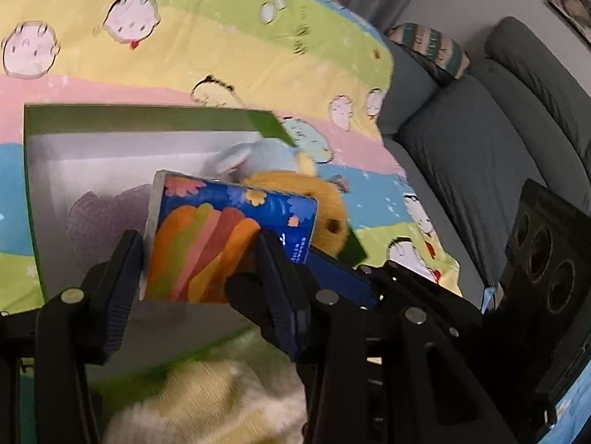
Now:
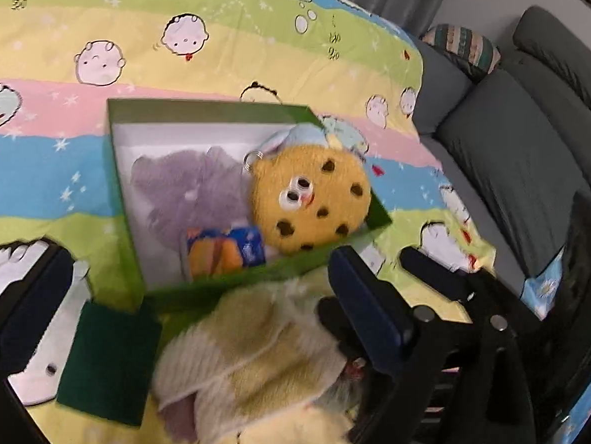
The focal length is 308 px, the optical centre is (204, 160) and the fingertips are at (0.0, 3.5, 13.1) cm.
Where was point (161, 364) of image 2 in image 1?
out of view
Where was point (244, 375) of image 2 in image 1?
out of view
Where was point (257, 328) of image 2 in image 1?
[216, 404]
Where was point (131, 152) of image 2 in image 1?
[53, 170]
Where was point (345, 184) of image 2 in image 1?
[322, 221]
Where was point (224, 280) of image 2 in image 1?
[171, 350]
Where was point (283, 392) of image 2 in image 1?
out of view
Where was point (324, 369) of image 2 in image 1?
out of view
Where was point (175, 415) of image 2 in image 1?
out of view
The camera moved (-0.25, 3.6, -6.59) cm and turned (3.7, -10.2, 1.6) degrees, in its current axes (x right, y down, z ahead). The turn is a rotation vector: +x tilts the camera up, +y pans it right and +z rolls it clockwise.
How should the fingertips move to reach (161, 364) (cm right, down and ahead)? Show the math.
Same point in image 1: out of view, so can't triangulate
Depth by eye ≈ 18.2 cm
Right of the camera ≈ -3.1 cm
Down from the camera ≈ 14.5 cm
From the fingertips = (right, down, depth) - fingertips = (-3.1, 14.5, 18.2) - (0.0, 3.5, 13.1) = (-3.1, 11.0, 5.1) cm
Would the fingertips close on that exact spot? no
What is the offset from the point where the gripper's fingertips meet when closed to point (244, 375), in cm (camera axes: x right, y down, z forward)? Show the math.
Same point in image 1: out of view, so can't triangulate
Depth by eye ≈ 17.2 cm
Right of the camera ≈ 2.7 cm
Down from the camera ≈ 14.7 cm
From the fingertips = (right, down, depth) - fingertips = (2.7, 14.7, 17.2) - (0.0, 3.5, 13.1) = (2.7, 11.2, 4.1) cm
Would the fingertips close on that exact spot? no
